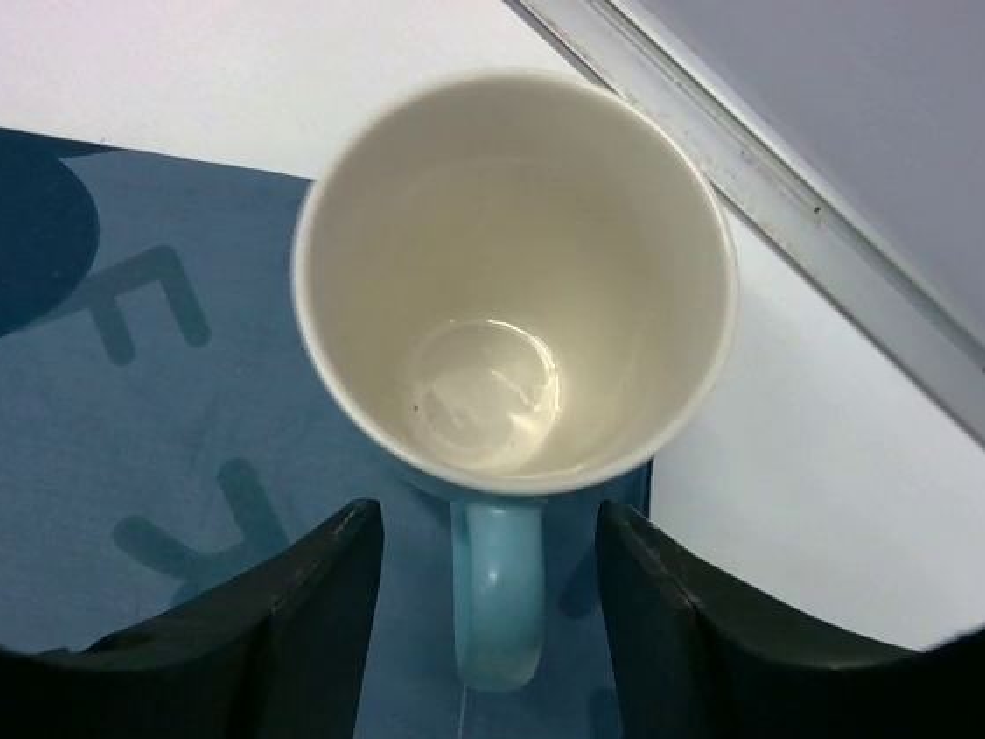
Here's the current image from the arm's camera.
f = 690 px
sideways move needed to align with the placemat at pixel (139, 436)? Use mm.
Something like 108 mm left.
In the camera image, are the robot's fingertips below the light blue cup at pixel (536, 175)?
Yes.
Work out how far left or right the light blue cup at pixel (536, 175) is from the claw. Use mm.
It's 11 mm right.
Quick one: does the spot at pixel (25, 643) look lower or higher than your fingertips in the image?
In the image, the spot at pixel (25, 643) appears lower than the fingertips.
